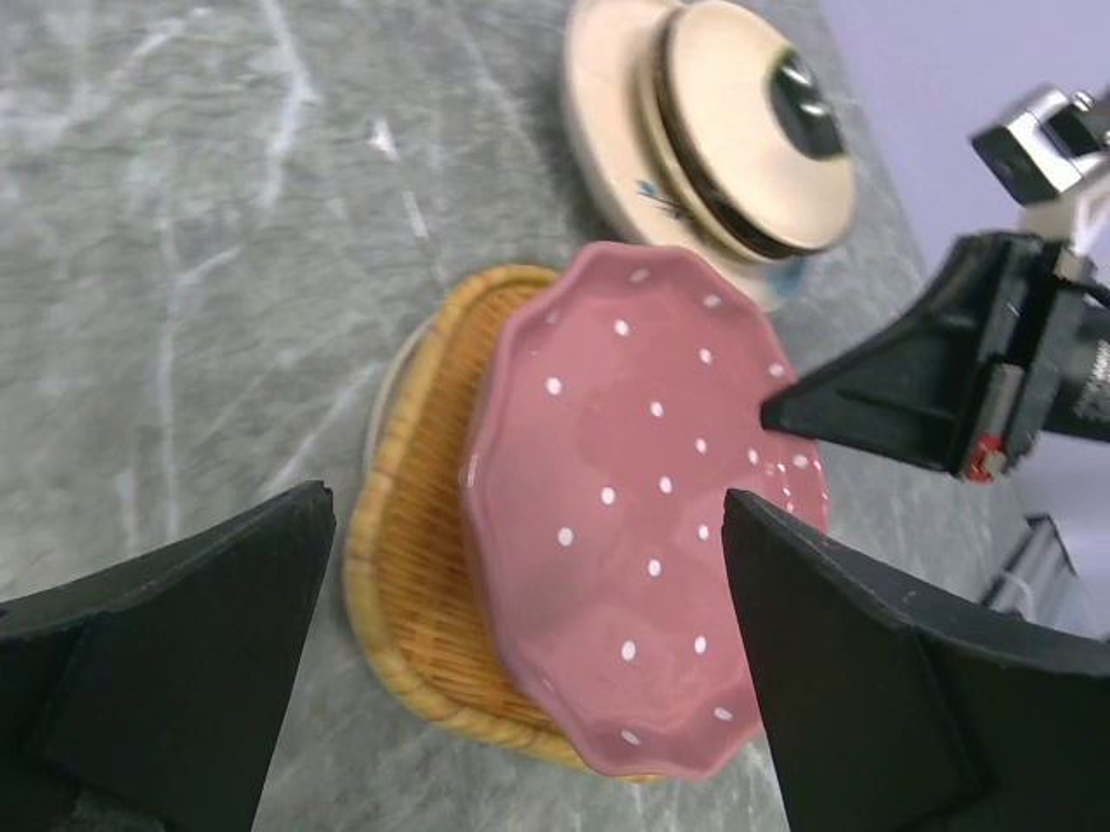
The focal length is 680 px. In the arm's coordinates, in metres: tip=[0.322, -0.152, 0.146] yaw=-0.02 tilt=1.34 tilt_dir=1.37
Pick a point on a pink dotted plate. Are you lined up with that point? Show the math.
Pink dotted plate: pixel (614, 429)
Spot straight below the gripper: (353, 565)
Error right in the picture ≈ 0.074 m
Error up in the picture ≈ 0.052 m
Picture right, in the arm's axes = (cos(yaw), sin(yaw)) = (cos(-0.02), sin(-0.02)) = (1.000, -0.020)
Picture up, in the arm's axes = (-sin(yaw), cos(yaw)) = (0.020, 1.000)
Move = error right × picture right + error up × picture up = 0.074 × (1.000, -0.020) + 0.052 × (0.020, 1.000) = (0.075, 0.051) m
New position = tip + move = (0.322, -0.152) + (0.075, 0.051) = (0.397, -0.101) m
Distance to move = √(0.075² + 0.051²) = 0.091 m
Lined up (within 0.02 m)? 0.091 ≥ 0.02, so no
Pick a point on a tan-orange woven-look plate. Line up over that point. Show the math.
Tan-orange woven-look plate: pixel (410, 602)
Spot straight below the gripper: (353, 565)
Error right in the picture ≈ 0.024 m
Error up in the picture ≈ -0.010 m
Picture right, in the arm's axes = (cos(yaw), sin(yaw)) = (cos(-0.02), sin(-0.02)) = (1.000, -0.020)
Picture up, in the arm's axes = (-sin(yaw), cos(yaw)) = (0.020, 1.000)
Move = error right × picture right + error up × picture up = 0.024 × (1.000, -0.020) + (-0.010) × (0.020, 1.000) = (0.024, -0.010) m
New position = tip + move = (0.322, -0.152) + (0.024, -0.010) = (0.346, -0.162) m
Distance to move = √(0.024² + (-0.010)²) = 0.026 m
Lined up before the move (within 0.02 m)? 0.026 ≥ 0.02, so no
